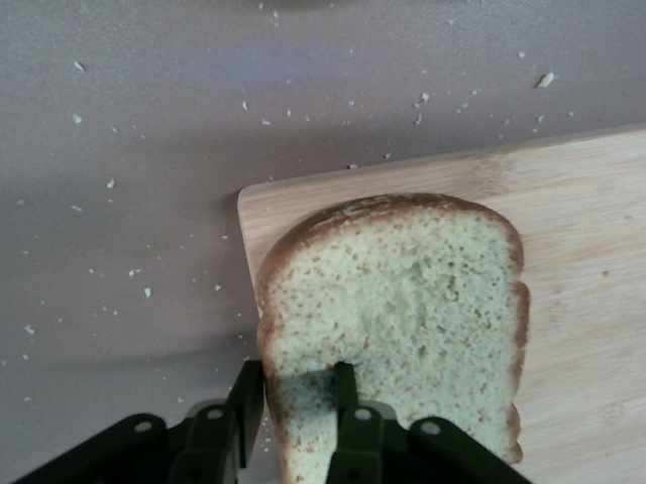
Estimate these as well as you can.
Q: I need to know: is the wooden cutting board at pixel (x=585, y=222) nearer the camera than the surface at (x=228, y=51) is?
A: No
